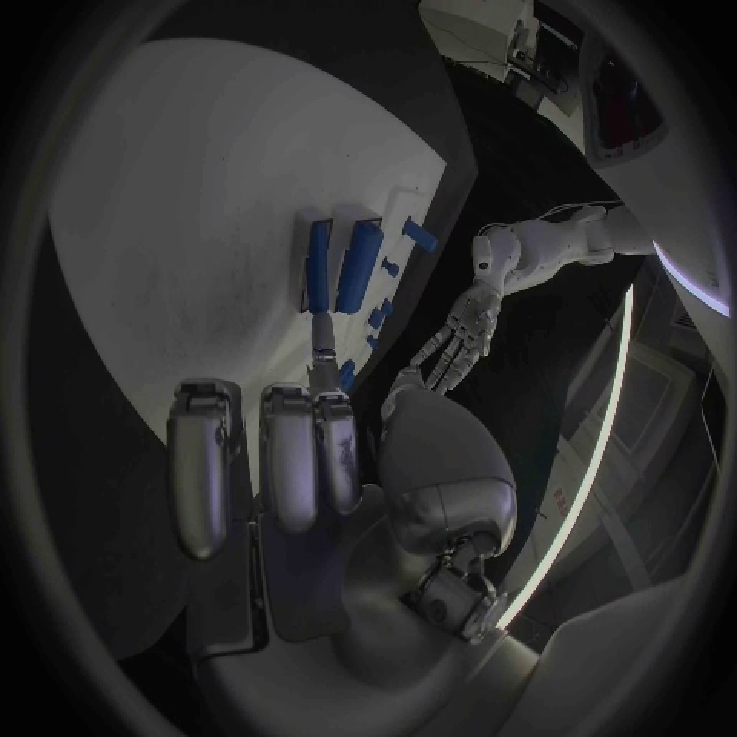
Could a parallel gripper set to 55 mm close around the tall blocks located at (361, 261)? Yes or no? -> Yes.
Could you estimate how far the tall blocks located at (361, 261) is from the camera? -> 0.149 m.
